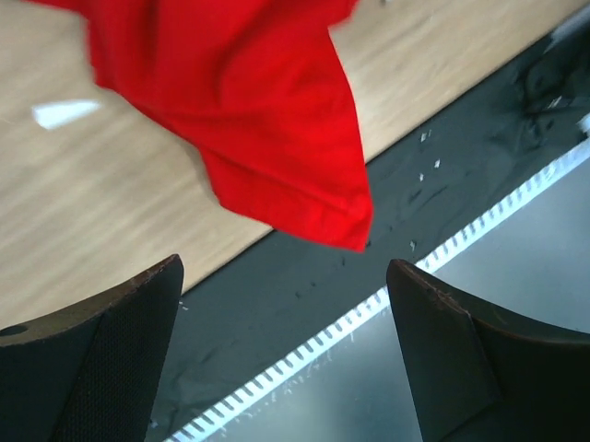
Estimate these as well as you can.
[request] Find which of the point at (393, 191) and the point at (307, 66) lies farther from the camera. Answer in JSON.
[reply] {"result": "point at (393, 191)"}
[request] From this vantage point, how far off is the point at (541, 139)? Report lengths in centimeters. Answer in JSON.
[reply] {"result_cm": 31.6}
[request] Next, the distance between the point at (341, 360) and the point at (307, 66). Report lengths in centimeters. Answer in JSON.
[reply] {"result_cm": 25.6}
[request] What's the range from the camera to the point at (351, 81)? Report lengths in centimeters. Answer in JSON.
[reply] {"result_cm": 25.7}
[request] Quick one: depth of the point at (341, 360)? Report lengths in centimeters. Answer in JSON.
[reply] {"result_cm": 33.9}
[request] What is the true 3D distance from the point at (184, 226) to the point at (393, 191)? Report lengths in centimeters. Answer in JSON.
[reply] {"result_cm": 16.5}
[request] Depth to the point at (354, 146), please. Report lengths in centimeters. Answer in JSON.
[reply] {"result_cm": 27.0}
